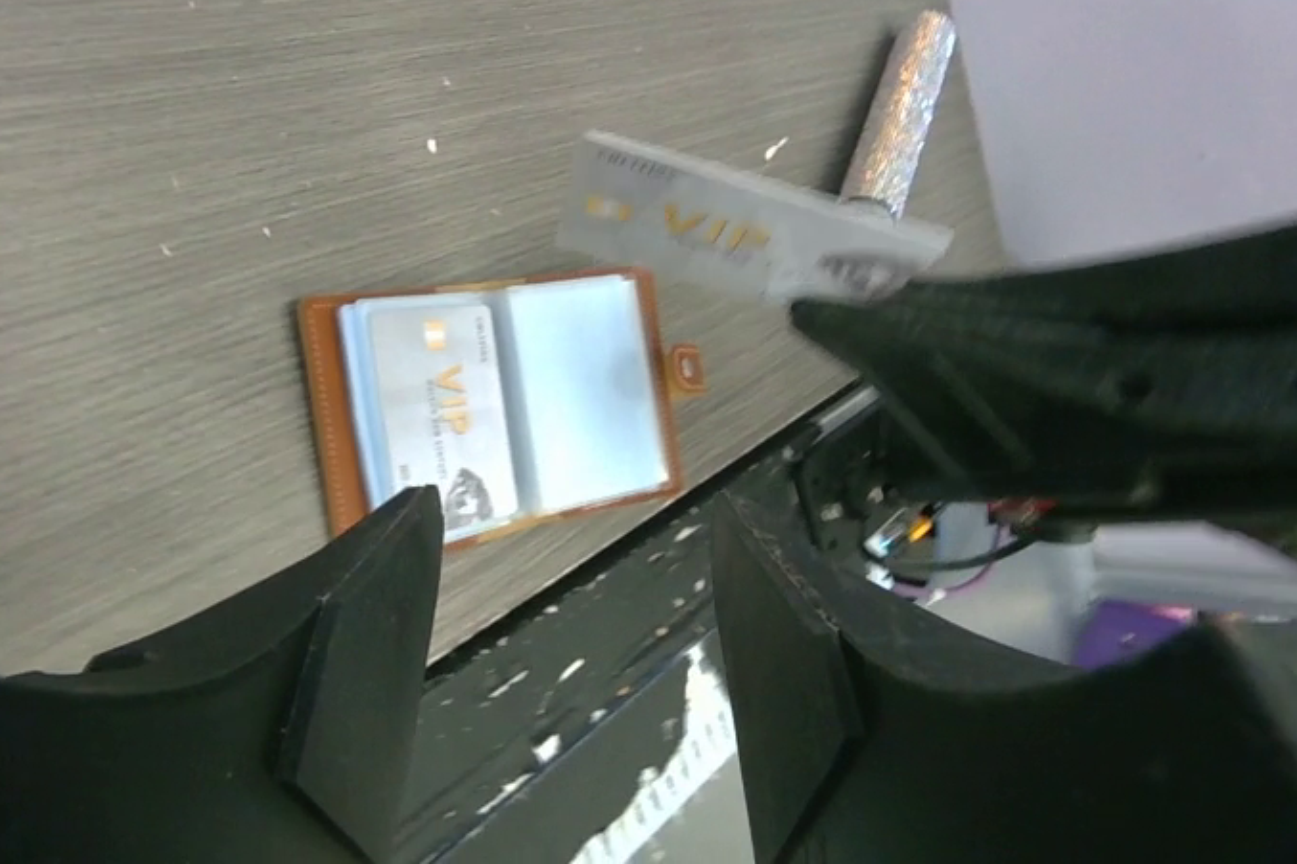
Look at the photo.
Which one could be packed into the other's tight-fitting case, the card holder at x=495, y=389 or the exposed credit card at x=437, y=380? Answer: The exposed credit card
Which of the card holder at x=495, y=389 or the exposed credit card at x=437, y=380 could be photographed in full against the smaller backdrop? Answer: The exposed credit card
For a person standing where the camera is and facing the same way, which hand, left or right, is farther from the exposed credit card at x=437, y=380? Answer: Right
